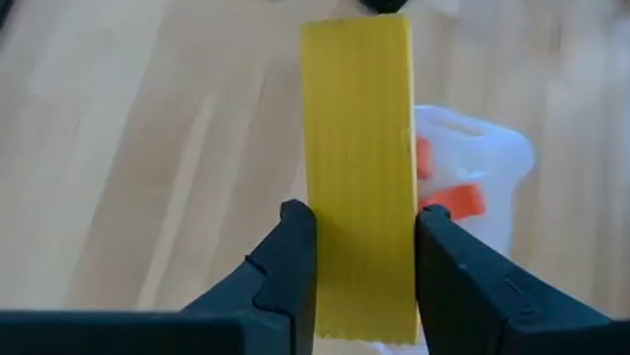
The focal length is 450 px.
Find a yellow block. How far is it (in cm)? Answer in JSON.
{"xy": [357, 47], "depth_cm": 10.5}
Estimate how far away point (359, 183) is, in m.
0.104
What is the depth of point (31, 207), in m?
0.310
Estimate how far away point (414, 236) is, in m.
0.097
